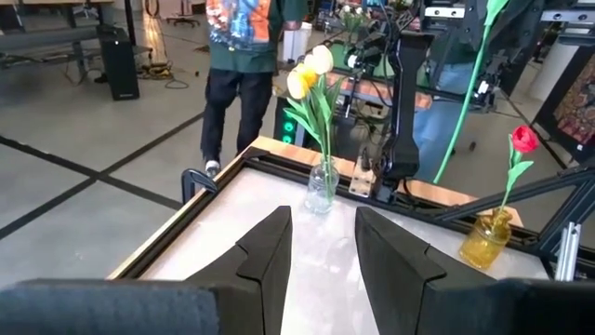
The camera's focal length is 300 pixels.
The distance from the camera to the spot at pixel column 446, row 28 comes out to 0.38 metres.
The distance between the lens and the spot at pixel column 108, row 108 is 2.94 metres.
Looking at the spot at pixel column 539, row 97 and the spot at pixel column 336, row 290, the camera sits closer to the spot at pixel column 336, row 290.
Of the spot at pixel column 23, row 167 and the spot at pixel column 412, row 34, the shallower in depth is the spot at pixel column 412, row 34.
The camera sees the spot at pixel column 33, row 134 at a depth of 2.39 metres.
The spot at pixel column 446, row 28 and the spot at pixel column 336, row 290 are 0.44 metres apart.
